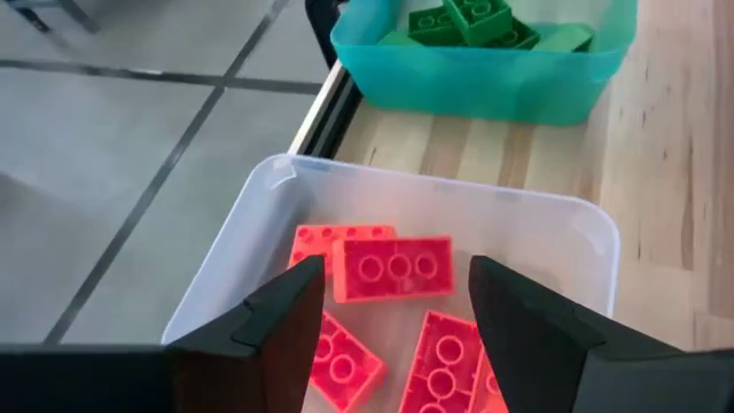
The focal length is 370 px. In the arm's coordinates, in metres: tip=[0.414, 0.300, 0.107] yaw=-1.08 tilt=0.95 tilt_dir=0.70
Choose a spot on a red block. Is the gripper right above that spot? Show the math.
Red block: at (442, 378)
Going straight down, the gripper lands at: (444, 345)
Gap right in the picture ≈ -0.002 m
Gap up in the picture ≈ -0.015 m
Picture right, in the arm's axes = (cos(yaw), sin(yaw)) = (cos(-1.08), sin(-1.08)) = (0.471, -0.882)
Picture up, in the arm's axes = (-sin(yaw), cos(yaw)) = (0.882, 0.471)
Move = gap right × picture right + gap up × picture up = -0.002 × (0.471, -0.882) + (-0.015) × (0.882, 0.471) = (-0.014, -0.005) m
New position = tip + move = (0.414, 0.300) + (-0.014, -0.005) = (0.400, 0.295) m
Length of the move = √((-0.014)² + (-0.005)²) = 0.015 m
Lined up (within 0.02 m)? 0.015 < 0.02, so yes
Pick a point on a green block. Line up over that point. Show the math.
Green block: at (431, 29)
Going straight down, the gripper lands at: (444, 345)
Gap right in the picture ≈ 0.019 m (measured parallel to the ground, though from here the point appears left of the landing spot)
Gap up in the picture ≈ 0.244 m
Picture right, in the arm's axes = (cos(yaw), sin(yaw)) = (cos(-1.08), sin(-1.08)) = (0.471, -0.882)
Picture up, in the arm's axes = (-sin(yaw), cos(yaw)) = (0.882, 0.471)
Move = gap right × picture right + gap up × picture up = 0.019 × (0.471, -0.882) + 0.244 × (0.882, 0.471) = (0.224, 0.098) m
New position = tip + move = (0.414, 0.300) + (0.224, 0.098) = (0.638, 0.398) m
Length of the move = √(0.224² + 0.098²) = 0.244 m
Lined up before the move (within 0.02 m)? 0.244 ≥ 0.02, so no
